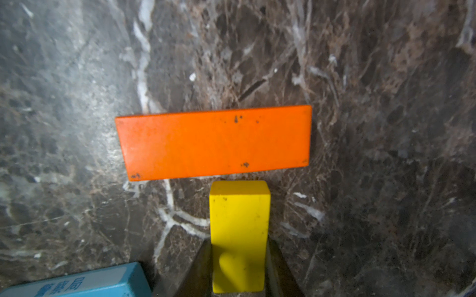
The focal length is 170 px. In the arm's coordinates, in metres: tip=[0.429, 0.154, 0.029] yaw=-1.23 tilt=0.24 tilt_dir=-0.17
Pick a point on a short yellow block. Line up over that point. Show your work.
Short yellow block: pixel (240, 199)
Where the gripper would land: (236, 247)
Error right in the image ≈ 0.001 m
Error up in the image ≈ 0.033 m
Image right, in the arm's axes = (cos(yaw), sin(yaw)) = (cos(-1.23), sin(-1.23)) = (0.334, -0.942)
Image up, in the arm's axes = (-sin(yaw), cos(yaw)) = (0.942, 0.334)
Move = error right × image right + error up × image up = 0.001 × (0.334, -0.942) + 0.033 × (0.942, 0.334) = (0.031, 0.010) m
New position = tip + move = (0.429, 0.154) + (0.031, 0.010) = (0.460, 0.164) m
Length of the move = √(0.031² + 0.010²) = 0.033 m
Lined up before the move (within 0.02 m)? 0.033 ≥ 0.02, so no
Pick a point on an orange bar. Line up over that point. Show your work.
Orange bar: pixel (202, 143)
Where the gripper would land: (236, 247)
Error right in the image ≈ -0.016 m
Error up in the image ≈ 0.058 m
Image right, in the arm's axes = (cos(yaw), sin(yaw)) = (cos(-1.23), sin(-1.23)) = (0.334, -0.942)
Image up, in the arm's axes = (-sin(yaw), cos(yaw)) = (0.942, 0.334)
Move = error right × image right + error up × image up = -0.016 × (0.334, -0.942) + 0.058 × (0.942, 0.334) = (0.049, 0.034) m
New position = tip + move = (0.429, 0.154) + (0.049, 0.034) = (0.478, 0.188) m
Length of the move = √(0.049² + 0.034²) = 0.060 m
Lined up before the move (within 0.02 m)? 0.060 ≥ 0.02, so no
